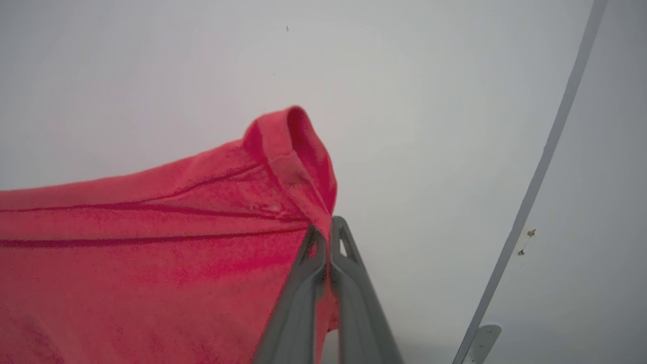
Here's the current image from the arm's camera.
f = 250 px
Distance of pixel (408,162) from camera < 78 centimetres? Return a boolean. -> true
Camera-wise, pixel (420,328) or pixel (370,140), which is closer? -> pixel (370,140)
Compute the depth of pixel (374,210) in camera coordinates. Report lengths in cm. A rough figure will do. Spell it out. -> thirty-four centimetres
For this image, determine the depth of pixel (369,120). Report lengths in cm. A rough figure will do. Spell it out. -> thirty-one centimetres
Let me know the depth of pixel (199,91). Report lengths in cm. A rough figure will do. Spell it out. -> thirty-three centimetres
